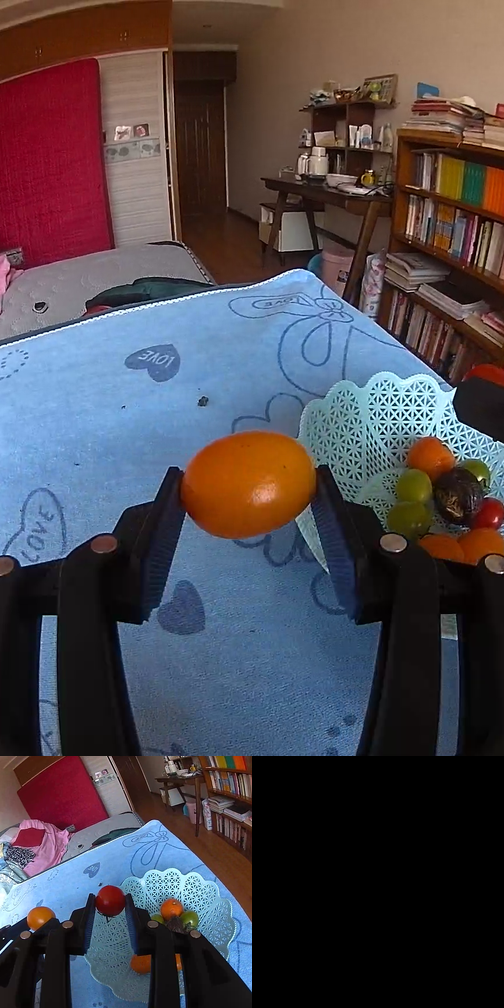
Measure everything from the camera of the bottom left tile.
- the red tomato seen at column 109, row 901 aperture needed (centimeters): 2.9
- depth of the red tomato seen at column 109, row 901 (centimeters): 11.4
